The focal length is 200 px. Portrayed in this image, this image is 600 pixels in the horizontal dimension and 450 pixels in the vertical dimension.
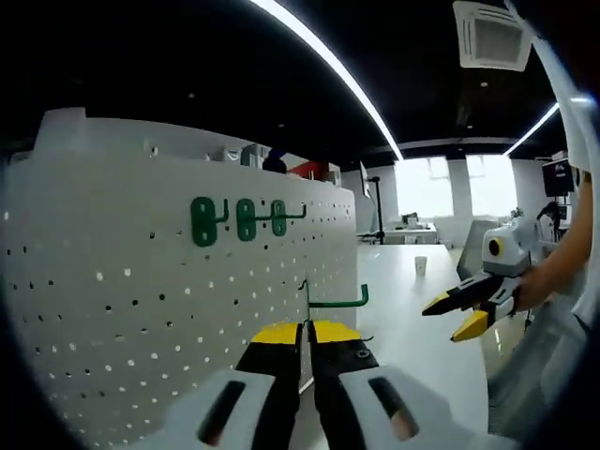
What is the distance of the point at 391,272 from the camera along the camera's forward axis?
991 mm

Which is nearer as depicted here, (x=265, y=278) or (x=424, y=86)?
(x=265, y=278)

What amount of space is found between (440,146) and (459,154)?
2.361ft

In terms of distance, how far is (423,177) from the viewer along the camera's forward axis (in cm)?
487.6

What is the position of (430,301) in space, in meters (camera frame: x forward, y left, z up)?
(0.570, -0.459, -0.259)

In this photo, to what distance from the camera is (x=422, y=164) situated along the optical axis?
4.870 m

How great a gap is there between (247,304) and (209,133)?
3.134 meters

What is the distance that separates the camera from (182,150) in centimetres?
221.9

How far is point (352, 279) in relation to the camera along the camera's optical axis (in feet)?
1.492

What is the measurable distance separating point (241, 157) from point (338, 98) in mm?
1761

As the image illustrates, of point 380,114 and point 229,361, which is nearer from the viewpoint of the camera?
point 229,361

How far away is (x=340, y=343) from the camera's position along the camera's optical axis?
2.95 inches

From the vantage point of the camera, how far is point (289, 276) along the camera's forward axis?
0.262 meters

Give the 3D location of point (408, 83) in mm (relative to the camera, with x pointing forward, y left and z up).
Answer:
(2108, -1620, 2229)

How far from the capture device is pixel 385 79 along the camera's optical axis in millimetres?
2086

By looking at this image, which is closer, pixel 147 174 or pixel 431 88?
pixel 147 174

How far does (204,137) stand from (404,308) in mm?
3118
